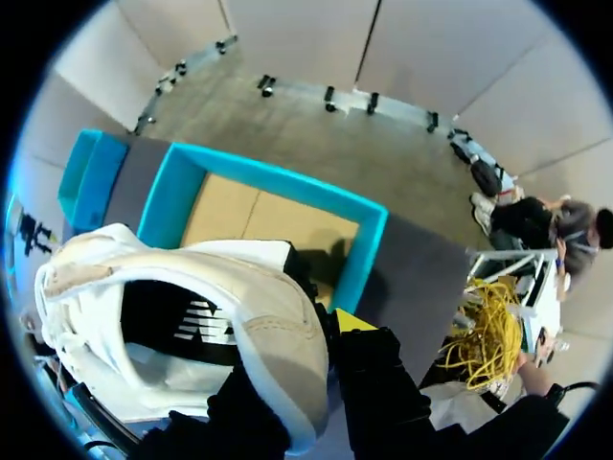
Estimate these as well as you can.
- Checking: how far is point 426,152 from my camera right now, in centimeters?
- That's 126.7 cm.
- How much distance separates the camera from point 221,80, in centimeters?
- It's 124.5 cm away.
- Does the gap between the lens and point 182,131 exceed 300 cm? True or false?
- false
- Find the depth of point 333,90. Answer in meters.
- 1.266 m or so.
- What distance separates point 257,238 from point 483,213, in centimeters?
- Somewhere around 165.1 cm.
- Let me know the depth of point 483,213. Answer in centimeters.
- Estimated at 120.7 cm.
